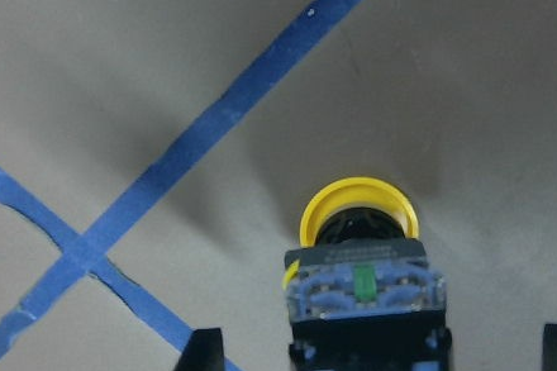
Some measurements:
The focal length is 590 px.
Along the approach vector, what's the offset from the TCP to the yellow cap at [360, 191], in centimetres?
3.3 centimetres
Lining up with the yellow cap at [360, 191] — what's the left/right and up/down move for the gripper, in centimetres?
Left 0.4 centimetres / up 3.5 centimetres
